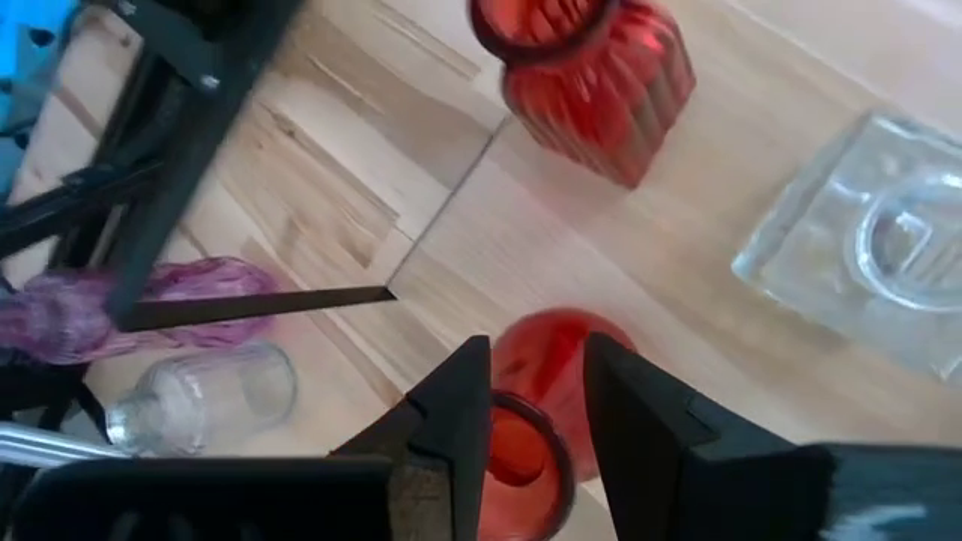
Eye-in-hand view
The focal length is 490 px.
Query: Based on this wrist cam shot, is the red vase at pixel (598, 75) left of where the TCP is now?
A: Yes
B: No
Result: B
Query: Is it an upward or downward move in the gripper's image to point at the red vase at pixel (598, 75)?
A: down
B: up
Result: B
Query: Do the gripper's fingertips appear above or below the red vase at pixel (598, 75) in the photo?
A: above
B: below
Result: B
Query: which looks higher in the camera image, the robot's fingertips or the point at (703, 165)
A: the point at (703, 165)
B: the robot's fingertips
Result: A
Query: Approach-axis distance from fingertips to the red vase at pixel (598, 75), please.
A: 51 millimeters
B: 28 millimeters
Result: A
